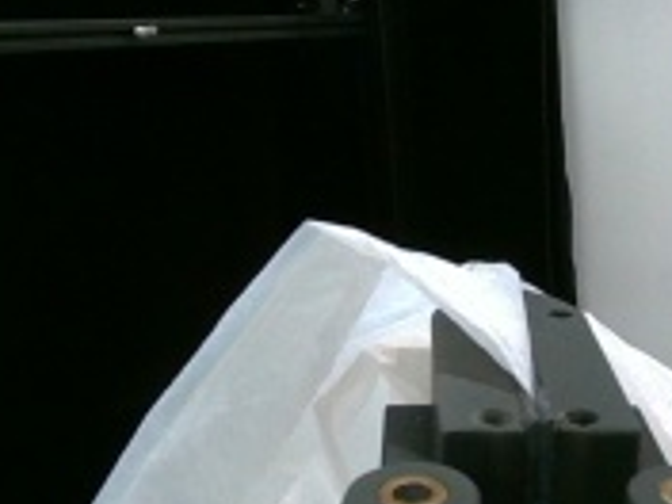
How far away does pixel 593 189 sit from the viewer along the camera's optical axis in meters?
1.899

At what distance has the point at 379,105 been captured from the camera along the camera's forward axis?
1.589 meters

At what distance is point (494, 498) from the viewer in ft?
0.256

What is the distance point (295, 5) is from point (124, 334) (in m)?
0.641

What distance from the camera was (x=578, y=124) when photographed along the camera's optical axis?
188.8 cm

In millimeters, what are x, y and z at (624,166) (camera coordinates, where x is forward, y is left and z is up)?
(1841, -656, 195)

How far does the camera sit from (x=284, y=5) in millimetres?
1513

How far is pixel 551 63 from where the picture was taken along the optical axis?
1604 mm

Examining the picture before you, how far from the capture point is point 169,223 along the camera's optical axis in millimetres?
1415

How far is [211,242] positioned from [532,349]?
4.607 feet

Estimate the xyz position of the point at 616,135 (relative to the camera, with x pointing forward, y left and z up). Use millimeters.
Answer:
(1836, -635, 262)

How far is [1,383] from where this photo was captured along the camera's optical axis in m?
1.260

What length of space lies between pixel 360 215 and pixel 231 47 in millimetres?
418

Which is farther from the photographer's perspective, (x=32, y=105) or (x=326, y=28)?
(x=326, y=28)

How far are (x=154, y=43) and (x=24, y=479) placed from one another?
684 mm

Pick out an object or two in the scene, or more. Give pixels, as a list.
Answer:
- white bag [253,444]

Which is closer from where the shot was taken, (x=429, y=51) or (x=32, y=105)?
(x=32, y=105)

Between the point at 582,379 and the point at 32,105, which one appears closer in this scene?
the point at 582,379
